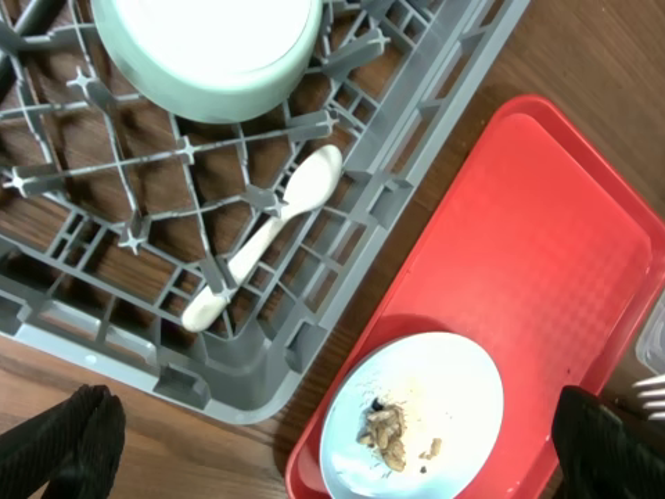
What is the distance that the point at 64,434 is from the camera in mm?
77

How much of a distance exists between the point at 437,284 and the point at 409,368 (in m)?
0.08

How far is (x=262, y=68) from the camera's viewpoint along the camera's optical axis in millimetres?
217

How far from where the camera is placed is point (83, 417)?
0.271ft

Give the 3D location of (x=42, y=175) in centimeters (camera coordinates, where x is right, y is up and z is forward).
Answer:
(-16.6, 4.2, 25.7)

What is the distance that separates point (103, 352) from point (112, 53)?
149 mm

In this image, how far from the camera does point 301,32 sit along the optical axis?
0.22 m

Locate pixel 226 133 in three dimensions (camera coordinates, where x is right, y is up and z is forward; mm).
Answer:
(-72, 79, 308)

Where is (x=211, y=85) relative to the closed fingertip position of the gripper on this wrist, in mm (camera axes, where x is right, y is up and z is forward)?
(-58, 112, 118)

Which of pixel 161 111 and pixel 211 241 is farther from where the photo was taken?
pixel 211 241

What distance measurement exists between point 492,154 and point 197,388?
0.991 ft

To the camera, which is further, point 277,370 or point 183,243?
point 183,243

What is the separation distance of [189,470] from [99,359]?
18.0cm

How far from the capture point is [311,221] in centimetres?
33.3

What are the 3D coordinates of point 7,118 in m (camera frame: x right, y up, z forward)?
(-0.186, 0.075, 0.257)

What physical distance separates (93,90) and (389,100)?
0.620 ft

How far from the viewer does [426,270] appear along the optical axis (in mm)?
388

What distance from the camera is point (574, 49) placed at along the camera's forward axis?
0.40 metres

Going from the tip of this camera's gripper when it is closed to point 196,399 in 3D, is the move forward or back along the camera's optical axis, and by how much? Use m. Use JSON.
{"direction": "forward", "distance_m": 0.146}

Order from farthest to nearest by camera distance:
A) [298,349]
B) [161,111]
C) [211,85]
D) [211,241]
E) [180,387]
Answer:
1. [211,241]
2. [161,111]
3. [298,349]
4. [180,387]
5. [211,85]

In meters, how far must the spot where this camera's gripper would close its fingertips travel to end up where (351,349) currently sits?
0.29

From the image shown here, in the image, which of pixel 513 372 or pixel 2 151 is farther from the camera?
pixel 513 372

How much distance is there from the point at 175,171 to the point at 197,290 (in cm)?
8.3

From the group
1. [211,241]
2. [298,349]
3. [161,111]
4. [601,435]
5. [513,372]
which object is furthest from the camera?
[513,372]

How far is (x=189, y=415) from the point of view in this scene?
34.1cm

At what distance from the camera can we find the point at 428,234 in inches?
15.05

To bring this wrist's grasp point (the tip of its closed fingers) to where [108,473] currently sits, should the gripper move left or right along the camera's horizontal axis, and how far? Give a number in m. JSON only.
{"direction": "left", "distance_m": 0.046}
